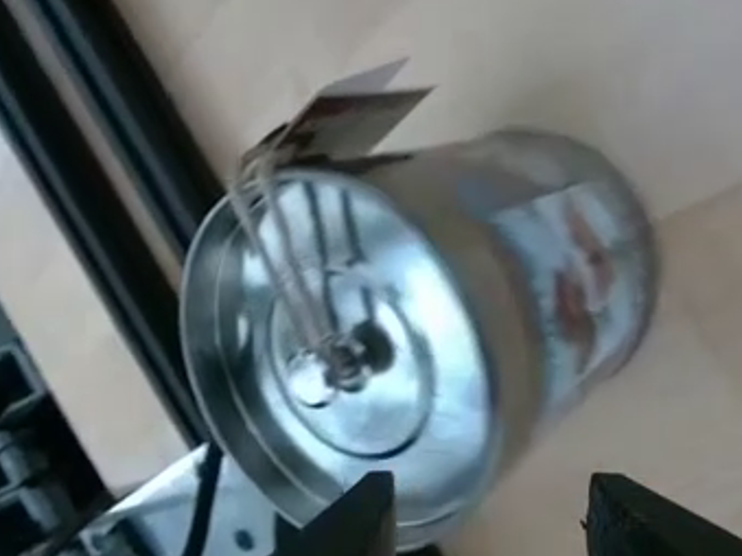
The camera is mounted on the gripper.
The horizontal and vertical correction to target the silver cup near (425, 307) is 1 cm left and 2 cm up.
